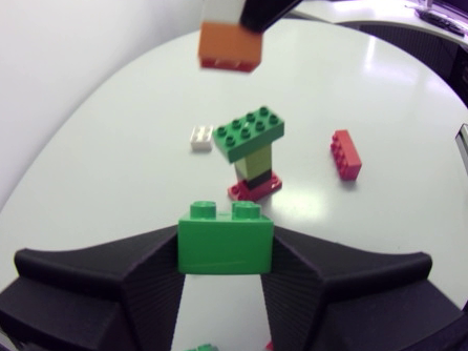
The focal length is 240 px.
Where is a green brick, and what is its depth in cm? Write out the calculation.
Location: (252, 130)
Edges: (220, 147), (279, 118)
Size in the image = sqrt((279 - 220)^2 + (147 - 118)^2) = 66 px
Actual size ≈ 6.2 cm
Distance from the camera = focal length * actual size / size in the image = 240 * 6.2 / 66 = 22.5 cm
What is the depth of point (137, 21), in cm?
69.1
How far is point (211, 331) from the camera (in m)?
0.197
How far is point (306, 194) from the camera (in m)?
0.279
